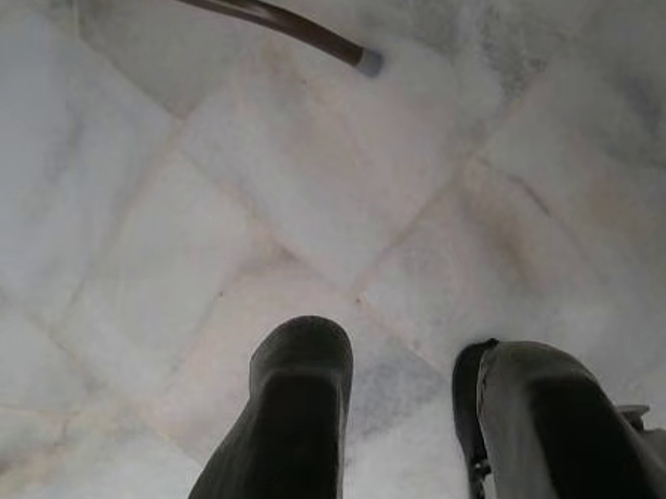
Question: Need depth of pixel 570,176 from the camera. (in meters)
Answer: 0.630 m

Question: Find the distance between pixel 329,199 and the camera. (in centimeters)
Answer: 66.6 cm

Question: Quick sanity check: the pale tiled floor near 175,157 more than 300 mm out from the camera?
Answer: yes

